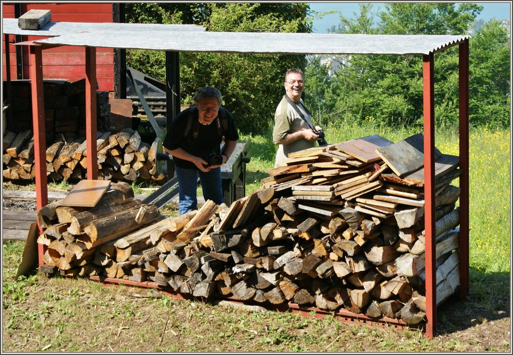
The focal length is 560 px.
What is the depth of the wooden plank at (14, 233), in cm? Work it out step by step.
Edge pixels: (2, 233), (28, 232)
Physical size ≈ 32.9 cm
Size in the image = √((28 - 2)² + (233 - 232)²) = 26 px
Distance = focal length · physical size / size in the image = 560 · 32.9 / 26 = 708.6 cm
